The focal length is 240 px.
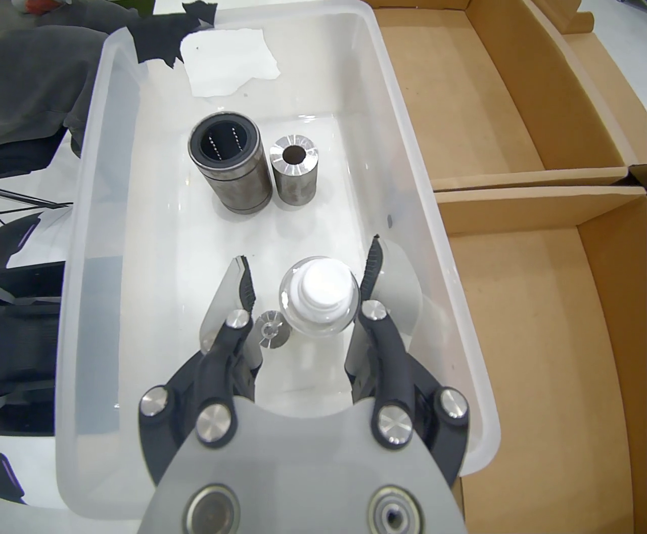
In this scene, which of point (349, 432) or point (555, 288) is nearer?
point (349, 432)

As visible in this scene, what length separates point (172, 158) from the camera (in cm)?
24.2

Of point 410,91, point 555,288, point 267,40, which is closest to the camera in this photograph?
point 267,40

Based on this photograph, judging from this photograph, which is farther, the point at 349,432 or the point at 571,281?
the point at 571,281

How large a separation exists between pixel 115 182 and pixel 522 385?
34.8cm

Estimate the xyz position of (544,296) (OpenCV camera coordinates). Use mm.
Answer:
(214, 37, 211)

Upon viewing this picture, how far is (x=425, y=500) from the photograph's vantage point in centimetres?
4.5

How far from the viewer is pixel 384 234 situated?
187 mm

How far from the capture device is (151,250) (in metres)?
0.20

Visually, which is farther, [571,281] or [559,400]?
[571,281]

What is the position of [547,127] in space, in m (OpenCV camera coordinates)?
(0.249, -0.138, 0.236)

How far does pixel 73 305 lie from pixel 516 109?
43.6 centimetres

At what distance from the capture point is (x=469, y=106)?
0.869 feet

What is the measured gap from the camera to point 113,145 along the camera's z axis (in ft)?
0.50

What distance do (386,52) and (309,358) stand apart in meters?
0.23

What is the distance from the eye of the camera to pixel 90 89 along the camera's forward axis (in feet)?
1.14

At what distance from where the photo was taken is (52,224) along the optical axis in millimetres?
467

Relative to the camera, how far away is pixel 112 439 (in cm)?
12.0

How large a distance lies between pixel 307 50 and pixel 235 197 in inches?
5.44

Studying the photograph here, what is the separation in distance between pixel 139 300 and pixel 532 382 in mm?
325

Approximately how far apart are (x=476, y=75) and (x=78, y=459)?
47.5cm

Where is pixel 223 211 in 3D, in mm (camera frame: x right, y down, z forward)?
(-89, -43, 231)

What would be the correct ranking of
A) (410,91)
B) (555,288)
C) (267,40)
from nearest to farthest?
(267,40) → (555,288) → (410,91)
